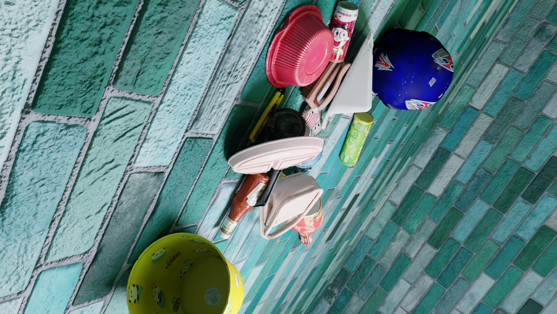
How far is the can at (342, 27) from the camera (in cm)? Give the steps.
Edges: (349, 1), (330, 61)
Physical span parallel to the image plane: about 14.9 cm
Apparent span = sqrt((349 - 330)^2 + (61 - 1)^2) = 63 px
Focal length: about 400 px
Depth = focal length * physical span / apparent span = 400 * 14.9 / 63 = 94.6 cm
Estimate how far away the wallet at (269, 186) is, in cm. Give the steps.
Edges: (274, 169), (259, 206)
Physical span parallel to the image plane: about 10.8 cm
Apparent span = sqrt((274 - 259)^2 + (206 - 169)^2) = 40 px
Depth = focal length * physical span / apparent span = 400 * 10.8 / 40 = 108.0 cm
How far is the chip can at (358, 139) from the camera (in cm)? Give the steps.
Edges: (366, 112), (346, 165)
Physical span parallel to the image plane: about 21.3 cm
Apparent span = sqrt((366 - 346)^2 + (165 - 112)^2) = 57 px
Depth = focal length * physical span / apparent span = 400 * 21.3 / 57 = 149.5 cm
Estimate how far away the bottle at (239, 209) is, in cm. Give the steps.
Edges: (262, 173), (222, 238)
Physical span parallel to the image plane: about 20.4 cm
Apparent span = sqrt((262 - 222)^2 + (238 - 173)^2) = 76 px
Depth = focal length * physical span / apparent span = 400 * 20.4 / 76 = 107.4 cm
